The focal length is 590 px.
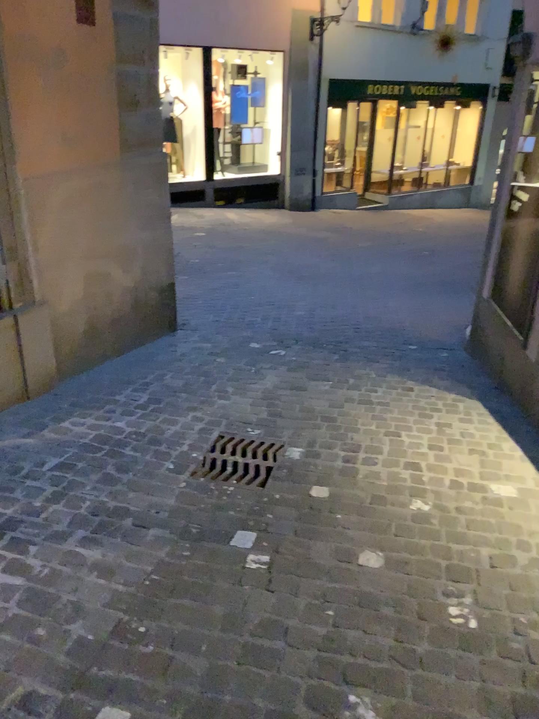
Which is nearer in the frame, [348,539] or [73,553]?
[73,553]

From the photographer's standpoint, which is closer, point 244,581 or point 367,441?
point 244,581

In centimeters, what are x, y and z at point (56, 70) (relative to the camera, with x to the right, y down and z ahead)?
(-110, -145, 307)

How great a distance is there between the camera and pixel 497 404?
3650 millimetres

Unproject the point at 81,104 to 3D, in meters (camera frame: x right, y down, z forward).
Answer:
(-1.04, -1.38, 3.32)

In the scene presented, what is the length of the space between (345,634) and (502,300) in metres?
2.99

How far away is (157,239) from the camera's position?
4395 millimetres

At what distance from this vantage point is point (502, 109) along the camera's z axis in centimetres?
417

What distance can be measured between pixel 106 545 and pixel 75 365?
1.73m

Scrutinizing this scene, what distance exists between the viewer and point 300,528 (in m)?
2.36

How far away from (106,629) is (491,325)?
11.3ft

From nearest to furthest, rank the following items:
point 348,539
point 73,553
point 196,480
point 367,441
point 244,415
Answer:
1. point 73,553
2. point 348,539
3. point 196,480
4. point 367,441
5. point 244,415

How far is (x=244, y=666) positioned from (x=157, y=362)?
8.62 ft

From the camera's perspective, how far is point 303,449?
302cm

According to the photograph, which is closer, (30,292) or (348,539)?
(348,539)

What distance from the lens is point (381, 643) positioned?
1.77 metres

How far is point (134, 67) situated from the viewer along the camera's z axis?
3.76 metres

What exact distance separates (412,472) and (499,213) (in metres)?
2.37

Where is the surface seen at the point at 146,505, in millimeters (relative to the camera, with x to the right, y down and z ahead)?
(-504, 633, 2447)

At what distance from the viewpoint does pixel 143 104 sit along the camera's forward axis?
3.92 meters

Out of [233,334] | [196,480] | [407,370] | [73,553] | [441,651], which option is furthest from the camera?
[233,334]

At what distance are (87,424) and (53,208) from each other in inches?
46.9

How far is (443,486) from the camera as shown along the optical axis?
266 centimetres
